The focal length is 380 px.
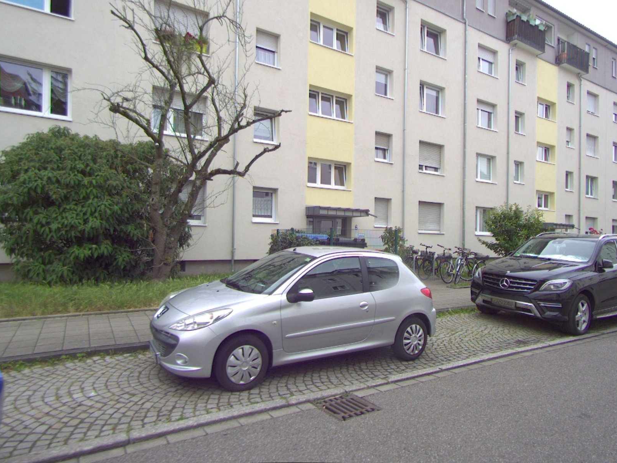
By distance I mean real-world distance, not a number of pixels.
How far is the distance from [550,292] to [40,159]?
33.8 ft

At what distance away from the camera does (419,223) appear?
723 inches

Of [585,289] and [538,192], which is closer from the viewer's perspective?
[585,289]

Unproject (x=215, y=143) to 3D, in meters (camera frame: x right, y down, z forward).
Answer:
(-2.39, -2.17, 9.68)

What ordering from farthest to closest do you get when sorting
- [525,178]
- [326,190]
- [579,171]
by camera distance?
[579,171] > [525,178] > [326,190]

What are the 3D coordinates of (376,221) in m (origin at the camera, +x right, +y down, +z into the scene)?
(2.99, -0.43, 16.91)

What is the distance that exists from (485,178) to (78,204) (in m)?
19.9

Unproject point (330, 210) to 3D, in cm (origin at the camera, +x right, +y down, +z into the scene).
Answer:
(79, -77, 1411)

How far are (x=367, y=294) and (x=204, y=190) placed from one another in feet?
30.1

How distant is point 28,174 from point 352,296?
7.03 m

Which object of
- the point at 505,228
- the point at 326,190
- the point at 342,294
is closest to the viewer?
the point at 342,294

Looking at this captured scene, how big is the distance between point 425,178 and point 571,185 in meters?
14.0

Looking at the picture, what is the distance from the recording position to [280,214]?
556 inches

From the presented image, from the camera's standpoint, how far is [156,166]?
337 inches

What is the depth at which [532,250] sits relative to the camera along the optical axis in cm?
924

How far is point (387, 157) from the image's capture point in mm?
17166

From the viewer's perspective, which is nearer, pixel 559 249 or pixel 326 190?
pixel 559 249

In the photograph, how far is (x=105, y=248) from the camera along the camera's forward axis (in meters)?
8.22

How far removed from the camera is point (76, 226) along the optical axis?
7.65 metres

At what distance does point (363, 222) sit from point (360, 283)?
11672 mm

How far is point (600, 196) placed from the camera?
91.6 ft

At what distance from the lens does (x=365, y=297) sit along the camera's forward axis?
471 centimetres

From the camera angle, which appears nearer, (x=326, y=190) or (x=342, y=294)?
(x=342, y=294)
